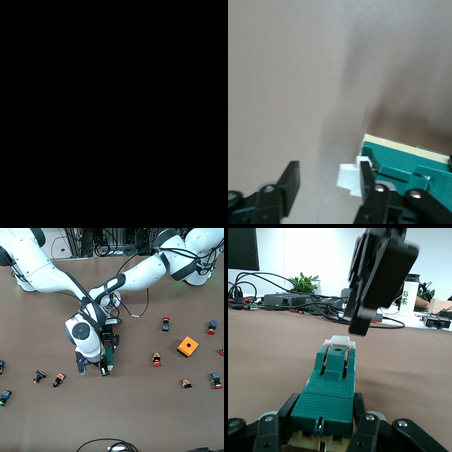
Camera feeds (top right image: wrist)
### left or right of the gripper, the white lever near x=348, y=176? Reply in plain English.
To grasp the white lever near x=348, y=176, the jaws have to slide right.

